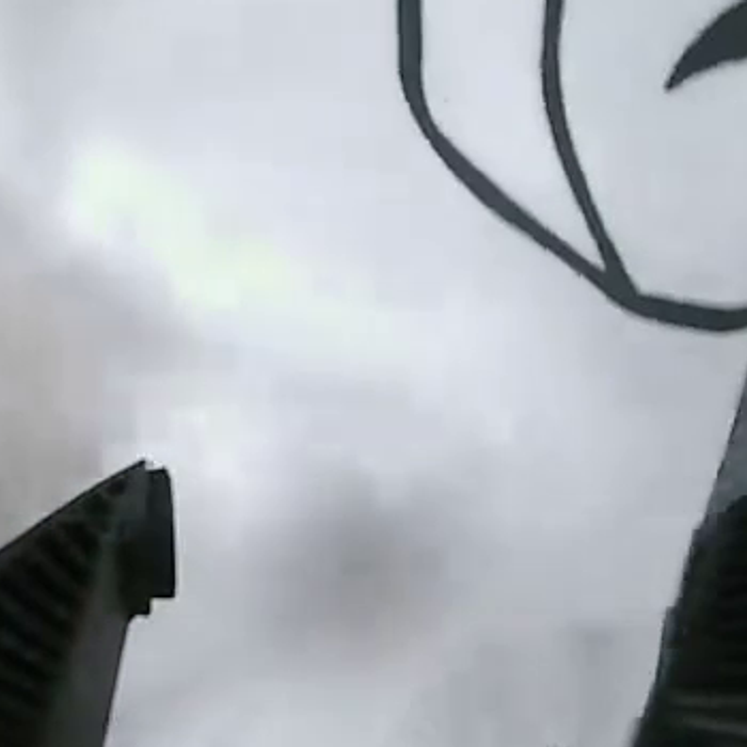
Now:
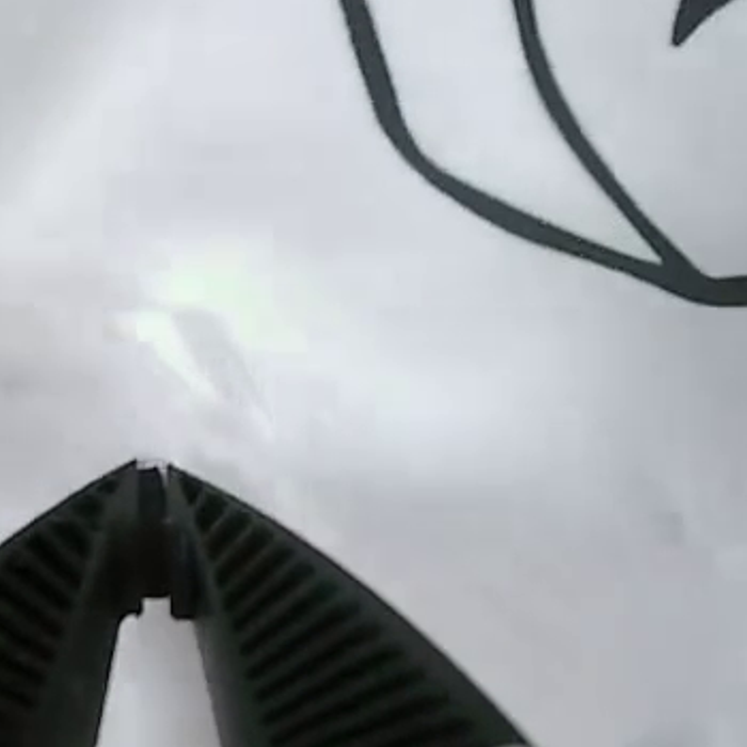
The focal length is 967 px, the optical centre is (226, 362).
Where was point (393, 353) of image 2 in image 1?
[362, 282]
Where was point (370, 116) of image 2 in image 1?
[399, 76]
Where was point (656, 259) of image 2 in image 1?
[600, 263]
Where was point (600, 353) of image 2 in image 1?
[532, 332]
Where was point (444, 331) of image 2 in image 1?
[409, 277]
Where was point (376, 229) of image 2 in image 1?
[377, 174]
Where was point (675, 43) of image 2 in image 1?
[668, 88]
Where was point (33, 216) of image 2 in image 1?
[97, 79]
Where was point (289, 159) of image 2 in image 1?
[322, 93]
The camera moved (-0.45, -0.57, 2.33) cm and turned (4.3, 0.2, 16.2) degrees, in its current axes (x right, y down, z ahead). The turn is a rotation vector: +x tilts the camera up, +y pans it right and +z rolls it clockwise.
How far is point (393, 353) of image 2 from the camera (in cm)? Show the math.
In image 1: (362, 282)
Lens distortion: small
With the camera's turn undone = (362, 282) rotated by (-4.3, -0.2, -16.2) degrees = (341, 320)
Shift in x = 341 − 393 = -52 px
Pixels from centre = 341 − 226 = 115 px
Depth = (focal length × move right − pixels from centre × move ahead) / shift = (967 × (-0.45) − 115 × 2.33) / (-52) = (-435.15 − 267.95) / (-52) = -703.1 / (-52) = 13.5 cm
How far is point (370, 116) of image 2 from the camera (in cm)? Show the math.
In image 1: (399, 76)
Lens distortion: small
With the camera's turn undone = (399, 76) rotated by (-4.3, -0.2, -16.2) degrees = (317, 117)
Shift in x = 317 − 370 = -53 px
Pixels from centre = 317 − 226 = 91 px
Depth = (focal length × move right − pixels from centre × move ahead) / shift = (967 × (-0.45) − 91 × 2.33) / (-53) = (-435.15 − 212.03) / (-53) = -647.18 / (-53) = 12.2 cm
